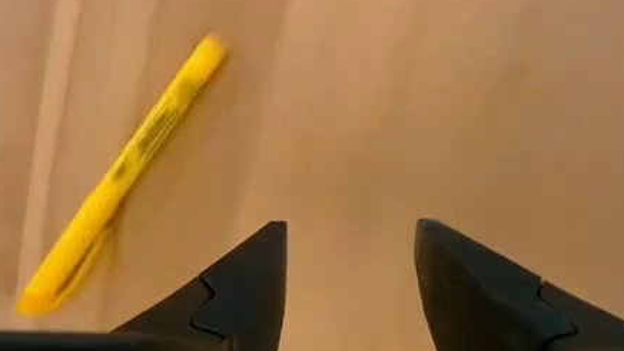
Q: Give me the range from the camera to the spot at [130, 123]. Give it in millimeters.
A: About 168mm.
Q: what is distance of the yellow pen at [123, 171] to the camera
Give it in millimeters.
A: Around 167mm.
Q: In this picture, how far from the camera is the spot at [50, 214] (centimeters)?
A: About 18.0cm.
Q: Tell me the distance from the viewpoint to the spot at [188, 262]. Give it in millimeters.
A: The spot at [188, 262] sits about 171mm away.
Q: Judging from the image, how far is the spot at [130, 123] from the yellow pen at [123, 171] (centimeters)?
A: About 1.8cm.
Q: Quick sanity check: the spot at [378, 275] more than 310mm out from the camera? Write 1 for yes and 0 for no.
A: 0
